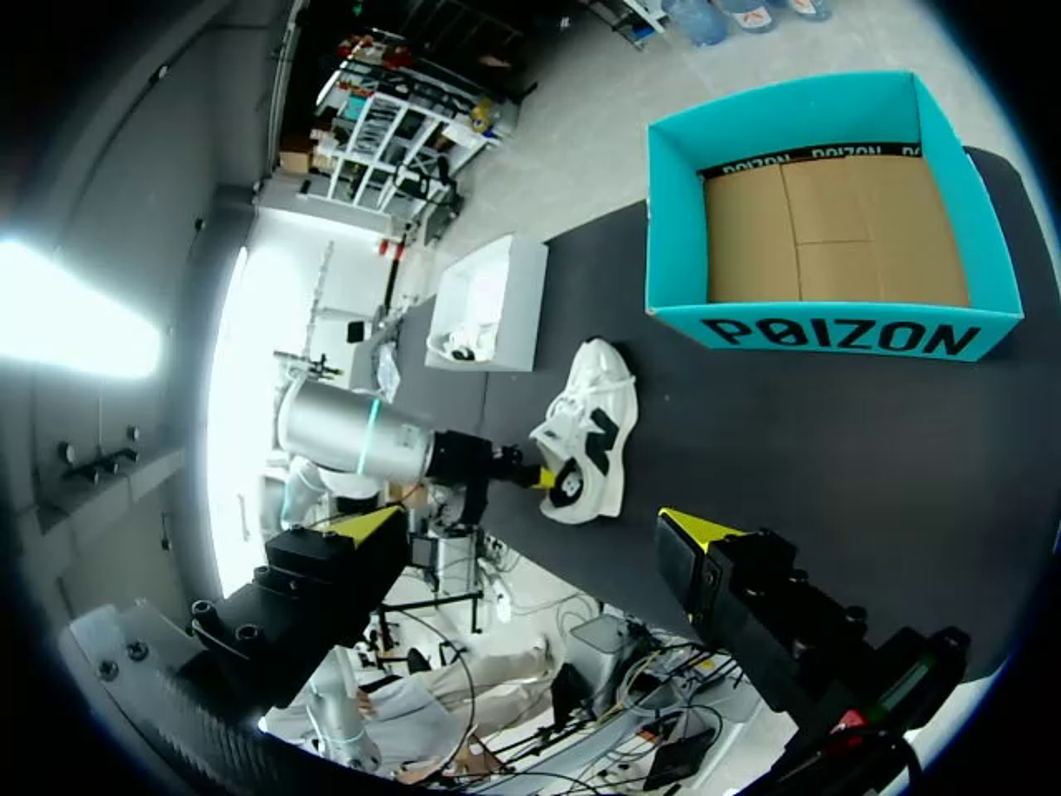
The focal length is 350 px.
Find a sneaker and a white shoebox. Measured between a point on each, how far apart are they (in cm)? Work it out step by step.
Sneaker: pixel (591, 418), depth ≈ 50.6 cm
White shoebox: pixel (509, 294), depth ≈ 69.4 cm
Gap across the image ≈ 27.1 cm
Depth gap = 69.4 - 50.6 = 18.8 cm
Straight-line distance = √(gap across the image² + depth gap²) = √(27.1² + 18.8²) = 33.0 cm
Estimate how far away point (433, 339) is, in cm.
97.7
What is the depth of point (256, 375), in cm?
361.7
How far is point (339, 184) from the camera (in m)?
4.072
